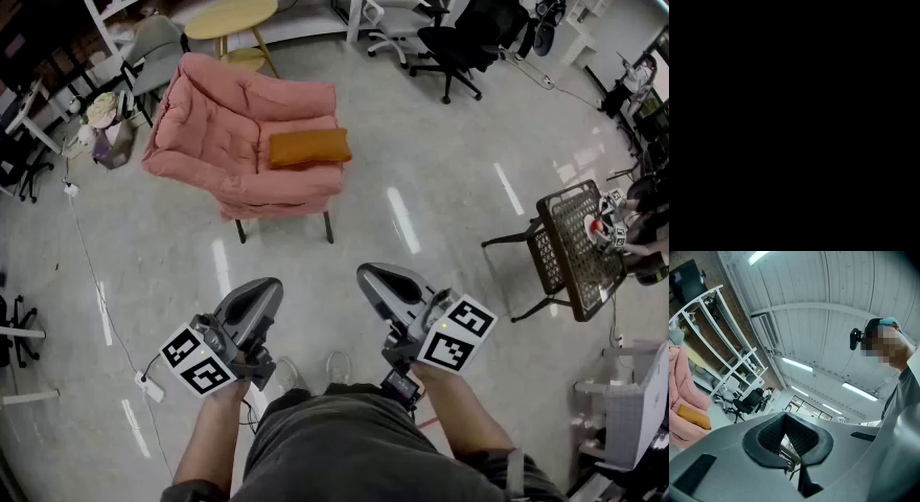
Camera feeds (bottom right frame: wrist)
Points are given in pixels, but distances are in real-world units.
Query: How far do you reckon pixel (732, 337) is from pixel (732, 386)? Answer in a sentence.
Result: The distance of pixel (732, 337) from pixel (732, 386) is about 5.4 feet.
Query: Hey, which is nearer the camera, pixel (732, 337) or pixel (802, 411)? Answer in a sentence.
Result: From the camera's viewpoint, the closer of pixel (732, 337) and pixel (802, 411) is pixel (732, 337).
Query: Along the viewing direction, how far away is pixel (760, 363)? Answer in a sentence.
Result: The range from the camera to pixel (760, 363) is 8.6 feet.
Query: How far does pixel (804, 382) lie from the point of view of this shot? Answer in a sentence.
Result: From where the picture was taken, pixel (804, 382) is about 14.2 feet away.
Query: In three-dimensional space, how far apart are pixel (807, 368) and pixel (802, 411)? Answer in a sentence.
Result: The direct distance between pixel (807, 368) and pixel (802, 411) works out to 14.5 feet.
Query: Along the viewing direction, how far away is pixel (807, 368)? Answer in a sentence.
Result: The photo places pixel (807, 368) at a depth of 8.1 feet.
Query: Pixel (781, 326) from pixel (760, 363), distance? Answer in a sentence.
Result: The segment joining pixel (781, 326) and pixel (760, 363) has a length of 5.1 feet.
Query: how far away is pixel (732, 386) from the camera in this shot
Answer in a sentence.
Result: Pixel (732, 386) has a depth from the camera of 6.2 feet.
